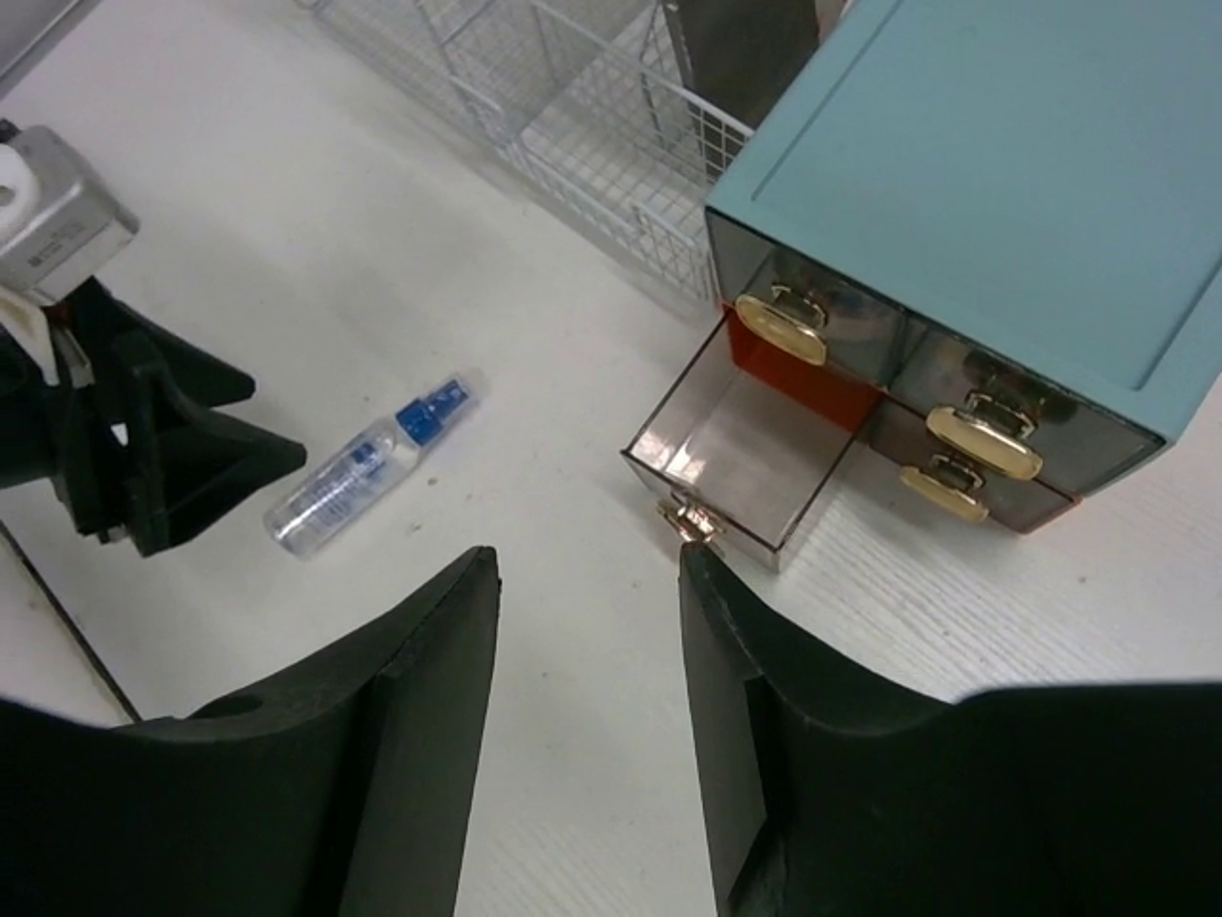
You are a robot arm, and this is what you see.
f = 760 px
**Estimate the camera's range to the drawer at column 1003, row 415. Answer in inches.**
about 9.7 in

**I'm curious how wide the bottle is. Answer in inches.**
about 1.3 in

**What's your best estimate of how long the bottle is in inches?**
about 5.6 in

**Straight-line distance, the bottle at column 363, row 472 to the teal box at column 969, row 214 in inches?**
about 12.8 in

